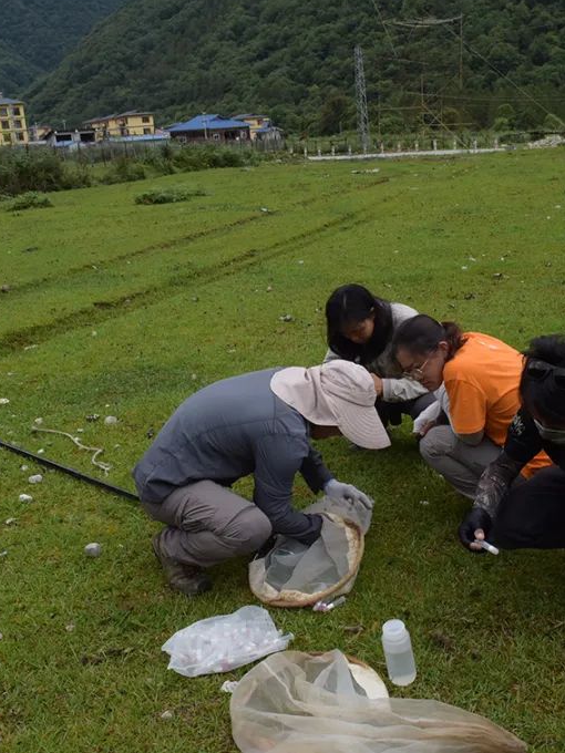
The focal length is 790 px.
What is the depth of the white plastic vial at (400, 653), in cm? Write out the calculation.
Edge pixels: (392, 618), (405, 686)
Real size ≈ 30.1 cm
Size in pixels = √((405 - 392)² + (686 - 618)²) = 69 px
Distance = focal length × real size / size in pixels = 790 × 30.1 / 69 = 344.6 cm
